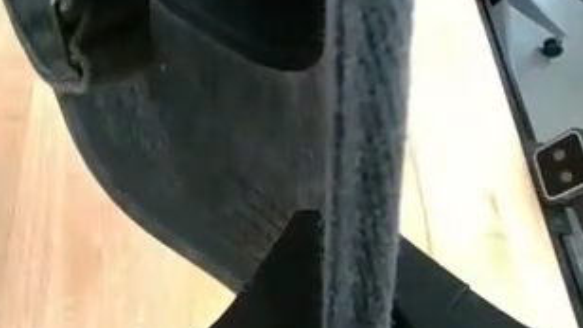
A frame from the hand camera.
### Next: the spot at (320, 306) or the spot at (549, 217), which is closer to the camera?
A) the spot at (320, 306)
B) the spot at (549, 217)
A

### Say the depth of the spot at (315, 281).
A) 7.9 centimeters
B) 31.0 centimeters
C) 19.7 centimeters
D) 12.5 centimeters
A

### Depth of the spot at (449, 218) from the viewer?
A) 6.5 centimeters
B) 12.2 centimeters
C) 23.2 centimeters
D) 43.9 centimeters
D

